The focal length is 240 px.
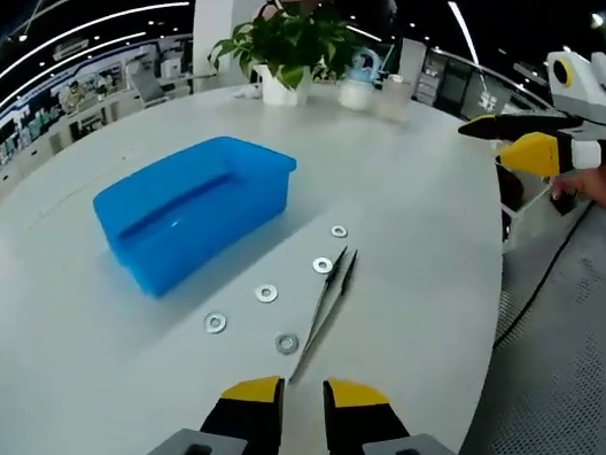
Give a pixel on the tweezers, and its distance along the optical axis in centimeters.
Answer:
(336,293), 17.9 centimeters

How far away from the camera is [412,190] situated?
31.7 centimetres

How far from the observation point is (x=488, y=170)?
0.476 m

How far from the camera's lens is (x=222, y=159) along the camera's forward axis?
27.5cm

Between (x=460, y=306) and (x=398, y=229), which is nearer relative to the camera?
(x=460, y=306)

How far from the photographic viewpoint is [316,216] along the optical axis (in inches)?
9.85

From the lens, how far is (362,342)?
0.148 metres

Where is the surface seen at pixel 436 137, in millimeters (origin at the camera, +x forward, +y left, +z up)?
(591, -380, 273)

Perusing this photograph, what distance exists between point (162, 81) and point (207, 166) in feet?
9.933

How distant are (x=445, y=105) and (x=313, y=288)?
595.7 cm

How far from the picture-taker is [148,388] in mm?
107

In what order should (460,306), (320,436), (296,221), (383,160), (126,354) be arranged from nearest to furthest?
(320,436), (126,354), (460,306), (296,221), (383,160)

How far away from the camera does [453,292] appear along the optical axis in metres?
0.185

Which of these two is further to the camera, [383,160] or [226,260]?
[383,160]

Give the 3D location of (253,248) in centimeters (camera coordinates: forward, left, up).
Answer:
(20.9, 4.4, -1.8)

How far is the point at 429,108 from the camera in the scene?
1109mm

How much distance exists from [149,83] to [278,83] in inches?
87.89

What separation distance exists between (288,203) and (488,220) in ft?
0.978
